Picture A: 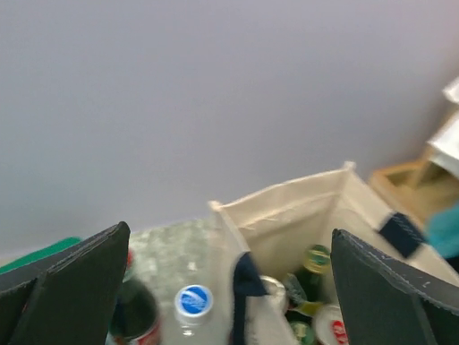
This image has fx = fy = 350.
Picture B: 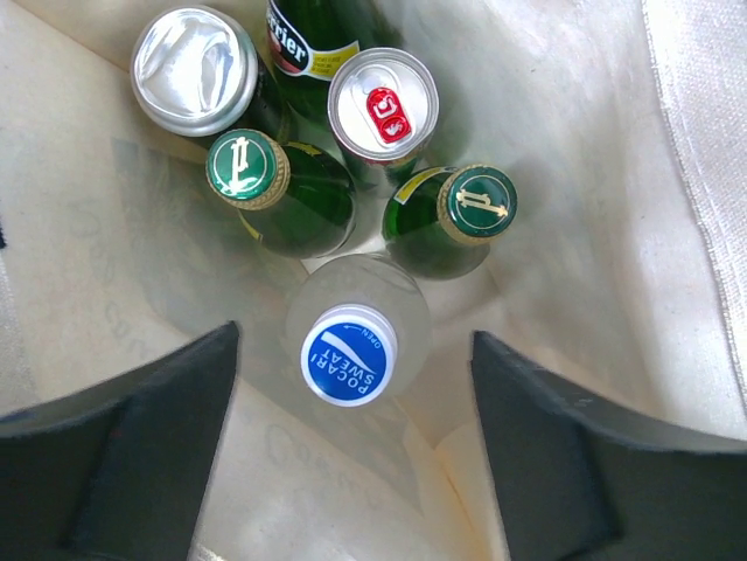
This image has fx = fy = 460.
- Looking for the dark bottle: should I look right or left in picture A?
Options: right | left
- right
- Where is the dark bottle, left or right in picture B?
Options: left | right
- left
